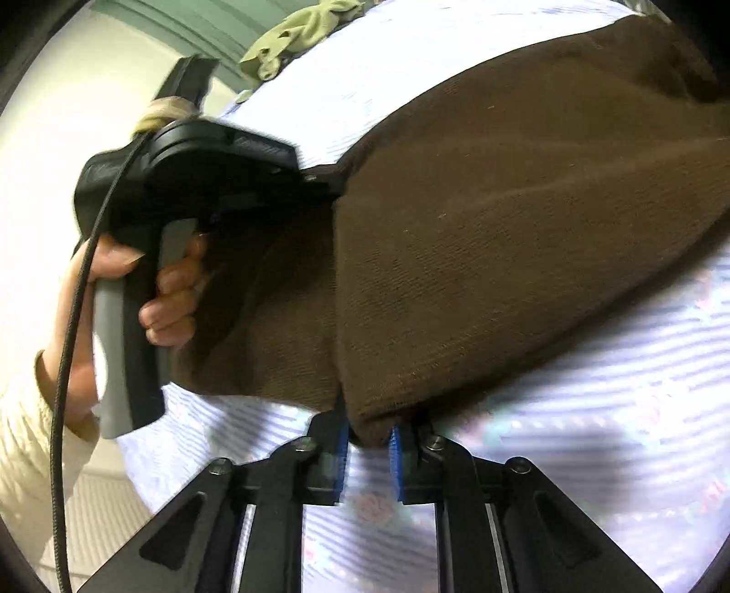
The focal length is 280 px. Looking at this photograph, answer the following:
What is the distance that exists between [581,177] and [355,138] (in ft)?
0.58

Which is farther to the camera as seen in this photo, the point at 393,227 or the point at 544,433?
the point at 393,227

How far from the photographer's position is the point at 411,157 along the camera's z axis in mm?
130

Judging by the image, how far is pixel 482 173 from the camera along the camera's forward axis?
0.10 m

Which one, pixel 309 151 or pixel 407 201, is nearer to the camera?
pixel 407 201

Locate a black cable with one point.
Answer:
(74, 321)

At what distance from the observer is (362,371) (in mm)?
99

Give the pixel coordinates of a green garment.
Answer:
(297, 32)

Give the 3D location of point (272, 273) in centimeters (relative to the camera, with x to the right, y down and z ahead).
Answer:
(-5.9, -2.5, 16.2)

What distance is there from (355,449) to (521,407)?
2.99 inches

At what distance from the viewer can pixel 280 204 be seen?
0.475 feet

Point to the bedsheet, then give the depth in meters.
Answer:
[593,433], 0.072 meters

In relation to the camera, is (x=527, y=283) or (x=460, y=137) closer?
(x=527, y=283)

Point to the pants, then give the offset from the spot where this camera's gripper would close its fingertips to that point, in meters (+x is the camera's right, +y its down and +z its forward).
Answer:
[502, 227], offset (0.044, -0.066, -0.044)

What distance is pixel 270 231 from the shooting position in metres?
0.17

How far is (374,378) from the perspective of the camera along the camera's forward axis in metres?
0.10

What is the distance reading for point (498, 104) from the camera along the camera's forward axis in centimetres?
10.7

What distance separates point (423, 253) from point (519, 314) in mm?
40

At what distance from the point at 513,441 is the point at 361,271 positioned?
0.295ft

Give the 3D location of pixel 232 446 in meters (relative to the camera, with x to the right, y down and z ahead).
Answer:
(-0.101, 0.097, 0.172)

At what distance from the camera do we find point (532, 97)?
10.0 cm
